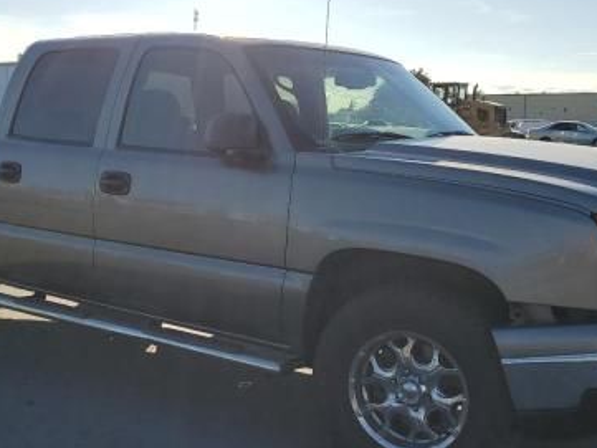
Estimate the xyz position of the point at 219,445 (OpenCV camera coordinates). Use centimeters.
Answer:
(-39, 108, 395)

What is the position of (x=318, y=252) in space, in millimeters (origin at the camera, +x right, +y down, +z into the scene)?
(87, 124, 3602)

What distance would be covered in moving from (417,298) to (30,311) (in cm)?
263

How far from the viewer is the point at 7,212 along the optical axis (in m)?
4.92

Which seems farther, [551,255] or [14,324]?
[14,324]

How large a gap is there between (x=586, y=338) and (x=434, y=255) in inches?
25.4

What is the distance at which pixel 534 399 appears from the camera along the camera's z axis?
3081mm

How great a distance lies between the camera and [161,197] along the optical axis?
4126mm

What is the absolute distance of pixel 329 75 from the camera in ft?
14.4

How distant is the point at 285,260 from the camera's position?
372 cm

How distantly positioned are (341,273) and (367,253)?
0.60 feet

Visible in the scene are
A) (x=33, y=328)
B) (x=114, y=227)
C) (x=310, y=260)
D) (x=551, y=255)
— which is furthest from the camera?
(x=33, y=328)

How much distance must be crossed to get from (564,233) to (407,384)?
0.93 meters

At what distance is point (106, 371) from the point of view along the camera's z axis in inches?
200

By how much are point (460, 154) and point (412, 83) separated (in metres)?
1.40

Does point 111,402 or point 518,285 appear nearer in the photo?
point 518,285

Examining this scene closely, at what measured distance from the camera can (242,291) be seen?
3.87m

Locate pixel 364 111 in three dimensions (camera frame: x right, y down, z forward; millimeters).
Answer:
(346, -586, 4348)

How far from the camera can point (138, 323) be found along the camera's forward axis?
4.45 meters

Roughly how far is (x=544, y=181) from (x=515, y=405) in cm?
88

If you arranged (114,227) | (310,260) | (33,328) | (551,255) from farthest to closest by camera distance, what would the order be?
(33,328) → (114,227) → (310,260) → (551,255)

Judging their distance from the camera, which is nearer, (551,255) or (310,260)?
(551,255)

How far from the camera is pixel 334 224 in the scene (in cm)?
353
